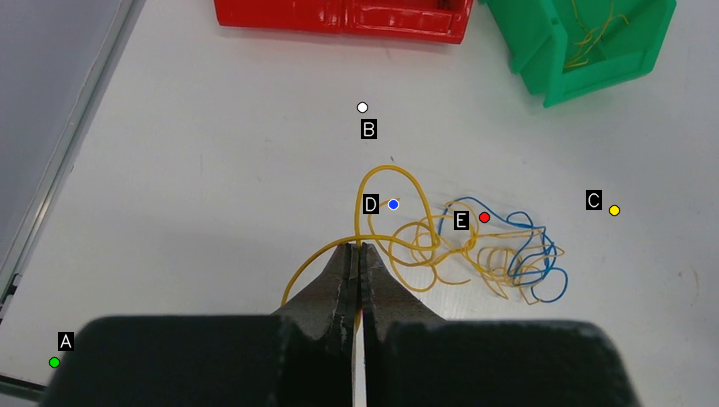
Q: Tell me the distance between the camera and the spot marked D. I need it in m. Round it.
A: roughly 0.36 m
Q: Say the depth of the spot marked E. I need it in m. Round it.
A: roughly 0.36 m
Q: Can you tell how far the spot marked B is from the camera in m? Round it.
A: roughly 0.38 m
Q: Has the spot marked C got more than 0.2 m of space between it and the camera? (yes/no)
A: yes
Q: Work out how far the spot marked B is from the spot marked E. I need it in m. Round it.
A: roughly 0.17 m
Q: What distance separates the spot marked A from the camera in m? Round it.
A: roughly 0.33 m
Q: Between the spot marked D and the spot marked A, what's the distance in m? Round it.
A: roughly 0.34 m
